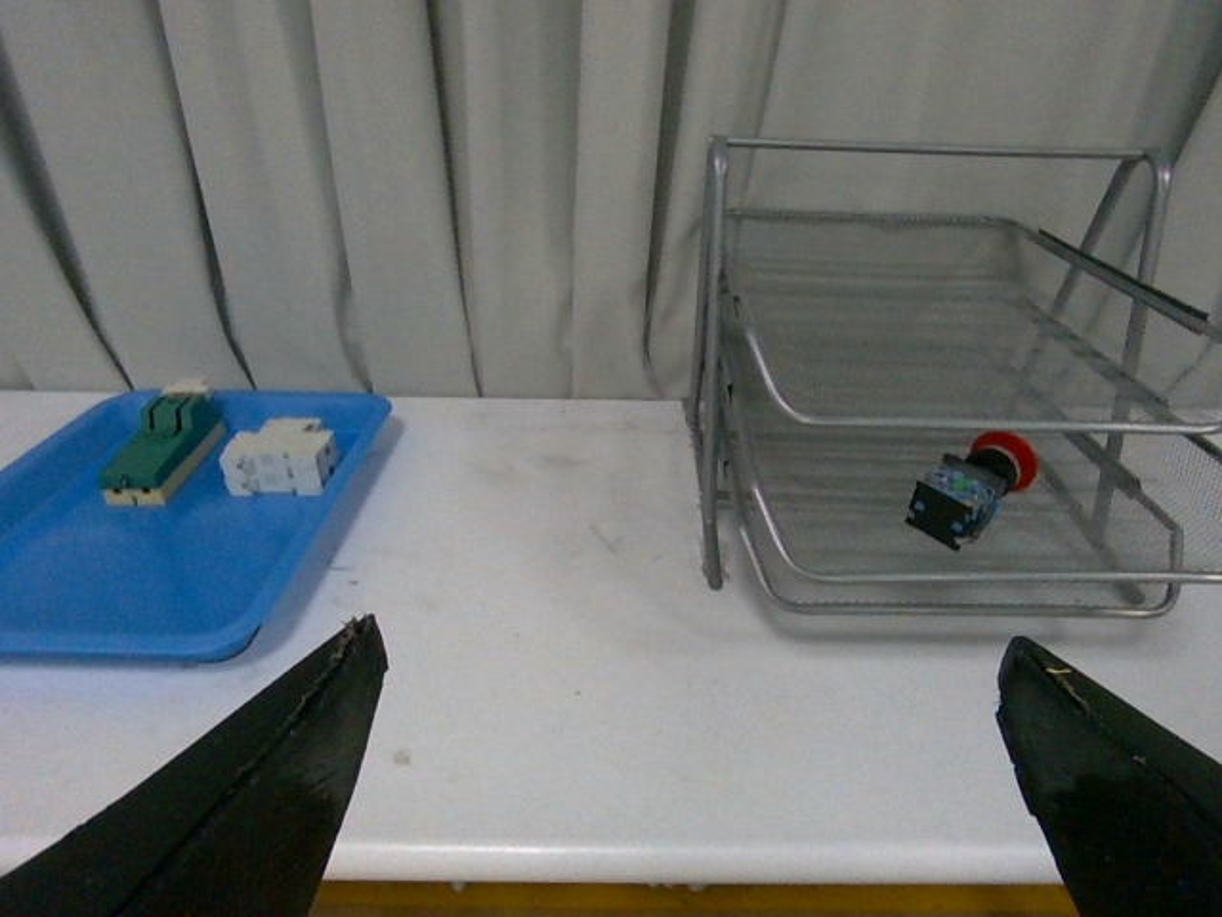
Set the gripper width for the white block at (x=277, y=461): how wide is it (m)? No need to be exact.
0.09 metres.

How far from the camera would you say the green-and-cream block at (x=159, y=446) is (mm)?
607 millimetres.

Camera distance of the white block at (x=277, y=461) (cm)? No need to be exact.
59 centimetres.

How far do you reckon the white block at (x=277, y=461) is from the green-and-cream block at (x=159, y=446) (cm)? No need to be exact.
11 centimetres.

